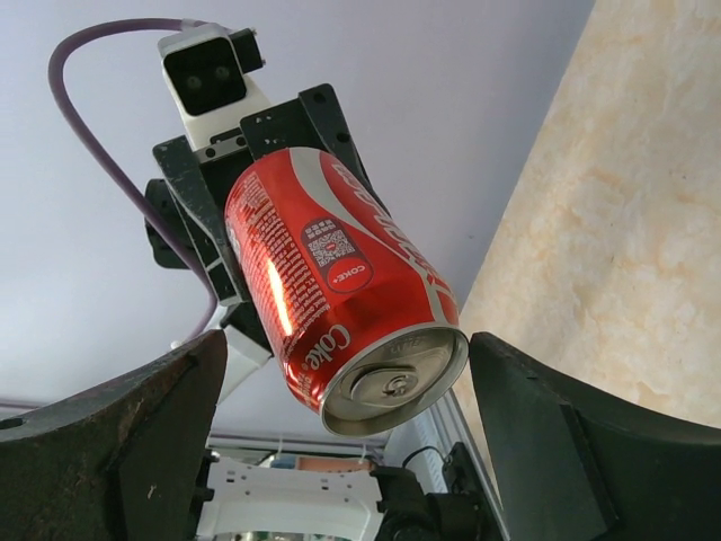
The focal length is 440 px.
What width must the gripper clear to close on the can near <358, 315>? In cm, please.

Just about 6.0cm.

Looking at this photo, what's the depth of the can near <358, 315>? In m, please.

0.127m from the camera.

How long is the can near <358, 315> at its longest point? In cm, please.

I'd guess 11.6cm.

